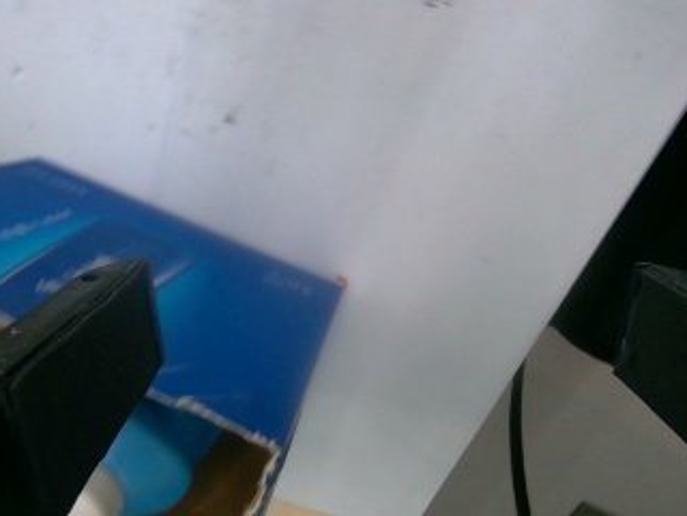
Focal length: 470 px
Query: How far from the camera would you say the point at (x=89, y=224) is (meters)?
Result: 0.279 meters
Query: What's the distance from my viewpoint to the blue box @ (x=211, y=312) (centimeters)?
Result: 24.9 centimeters
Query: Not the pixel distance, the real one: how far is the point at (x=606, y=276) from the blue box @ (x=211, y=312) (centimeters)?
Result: 35.7 centimeters
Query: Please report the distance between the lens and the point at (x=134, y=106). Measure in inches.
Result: 12.5 inches
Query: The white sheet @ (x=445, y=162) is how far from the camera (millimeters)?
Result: 301 millimeters
